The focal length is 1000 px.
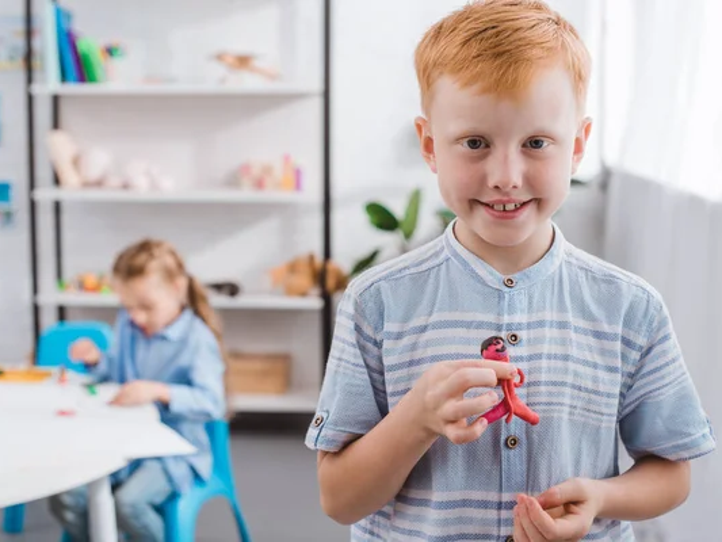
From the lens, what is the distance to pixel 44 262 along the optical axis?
4401mm

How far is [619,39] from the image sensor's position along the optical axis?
3.64 metres

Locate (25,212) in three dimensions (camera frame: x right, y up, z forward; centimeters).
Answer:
(-146, 26, 438)

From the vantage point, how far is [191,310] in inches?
104

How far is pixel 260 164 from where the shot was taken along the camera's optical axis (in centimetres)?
412

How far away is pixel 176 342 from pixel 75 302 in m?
1.70

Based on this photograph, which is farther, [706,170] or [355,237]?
[355,237]

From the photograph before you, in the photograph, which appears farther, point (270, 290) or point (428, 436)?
point (270, 290)

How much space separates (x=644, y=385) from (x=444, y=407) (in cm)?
24

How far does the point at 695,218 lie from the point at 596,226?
5.30 ft

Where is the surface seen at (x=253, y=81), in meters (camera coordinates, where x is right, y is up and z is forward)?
(-0.43, 0.76, 4.04)

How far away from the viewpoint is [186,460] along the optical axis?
7.97 feet

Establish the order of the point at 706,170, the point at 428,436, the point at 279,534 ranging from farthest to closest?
the point at 279,534 → the point at 706,170 → the point at 428,436

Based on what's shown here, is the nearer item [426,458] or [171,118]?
[426,458]

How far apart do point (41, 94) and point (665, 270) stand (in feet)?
9.09

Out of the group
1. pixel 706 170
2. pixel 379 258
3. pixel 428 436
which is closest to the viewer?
pixel 428 436

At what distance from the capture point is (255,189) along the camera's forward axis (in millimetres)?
4063

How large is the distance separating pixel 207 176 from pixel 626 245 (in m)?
1.81

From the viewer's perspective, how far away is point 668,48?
275 centimetres

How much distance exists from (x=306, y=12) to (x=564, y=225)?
138cm

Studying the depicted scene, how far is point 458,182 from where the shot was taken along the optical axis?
85 centimetres

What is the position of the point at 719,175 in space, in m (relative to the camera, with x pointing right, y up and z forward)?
(0.83, 0.22, 2.31)

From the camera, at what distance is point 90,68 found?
13.2 ft
